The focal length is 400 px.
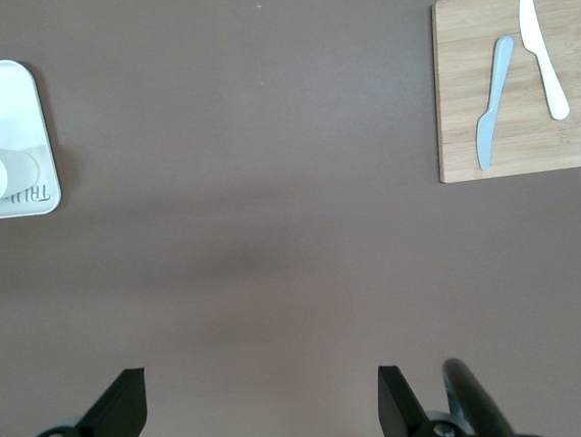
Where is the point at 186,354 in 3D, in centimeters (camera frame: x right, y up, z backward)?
(-17.4, -22.6, -64.6)

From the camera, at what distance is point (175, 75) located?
0.559m

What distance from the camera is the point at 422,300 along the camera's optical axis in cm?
61.3

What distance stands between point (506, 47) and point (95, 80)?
22.32 inches

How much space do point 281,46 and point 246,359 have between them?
483 millimetres

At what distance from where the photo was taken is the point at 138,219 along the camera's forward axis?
602mm

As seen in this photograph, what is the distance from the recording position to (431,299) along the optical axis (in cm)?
61.2

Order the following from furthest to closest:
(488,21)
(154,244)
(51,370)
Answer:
(51,370), (154,244), (488,21)

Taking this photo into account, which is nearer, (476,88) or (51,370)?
(476,88)

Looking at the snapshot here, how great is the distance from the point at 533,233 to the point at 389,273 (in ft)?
0.720

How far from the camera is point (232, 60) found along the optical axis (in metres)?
0.552

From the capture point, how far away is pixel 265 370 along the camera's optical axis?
0.646 metres

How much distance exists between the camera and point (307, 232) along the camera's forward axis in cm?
59.8

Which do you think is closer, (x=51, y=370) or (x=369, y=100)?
(x=369, y=100)

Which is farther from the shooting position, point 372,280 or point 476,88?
point 372,280

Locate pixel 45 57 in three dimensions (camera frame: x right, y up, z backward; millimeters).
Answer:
(-349, 228, -559)

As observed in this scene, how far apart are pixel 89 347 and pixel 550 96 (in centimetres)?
79.7

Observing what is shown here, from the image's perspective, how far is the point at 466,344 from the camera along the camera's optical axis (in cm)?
62.4

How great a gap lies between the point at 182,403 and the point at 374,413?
327mm

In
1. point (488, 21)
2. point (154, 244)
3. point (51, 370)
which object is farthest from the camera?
point (51, 370)

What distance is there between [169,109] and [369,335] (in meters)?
0.460

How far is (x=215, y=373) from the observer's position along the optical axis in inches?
25.60

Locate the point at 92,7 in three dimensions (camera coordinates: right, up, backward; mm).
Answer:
(-274, 290, -545)
